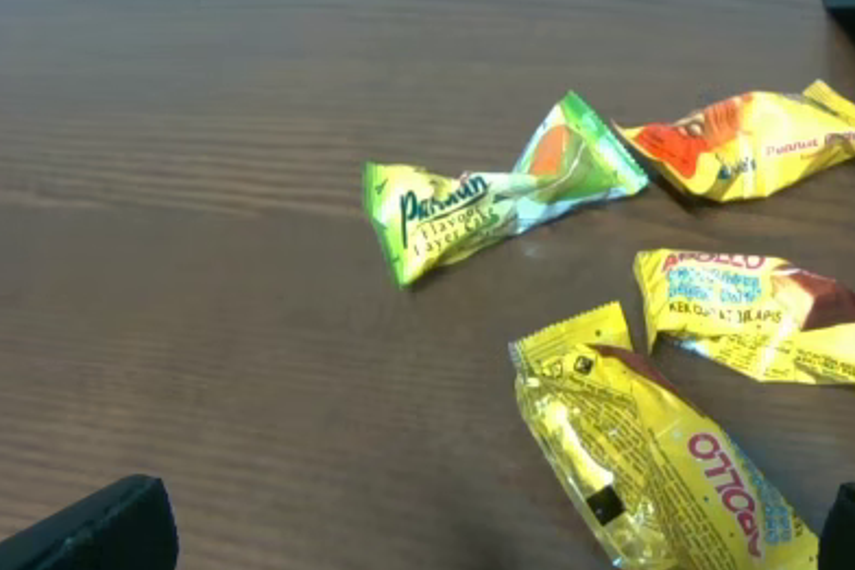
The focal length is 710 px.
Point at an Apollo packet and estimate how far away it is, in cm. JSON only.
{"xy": [760, 138], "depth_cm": 31.2}
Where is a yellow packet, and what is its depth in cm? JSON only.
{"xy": [696, 527], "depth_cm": 19.9}
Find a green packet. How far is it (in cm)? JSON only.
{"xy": [439, 219], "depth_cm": 29.3}
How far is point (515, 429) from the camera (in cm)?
25.4
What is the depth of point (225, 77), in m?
0.433
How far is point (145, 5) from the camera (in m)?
0.511
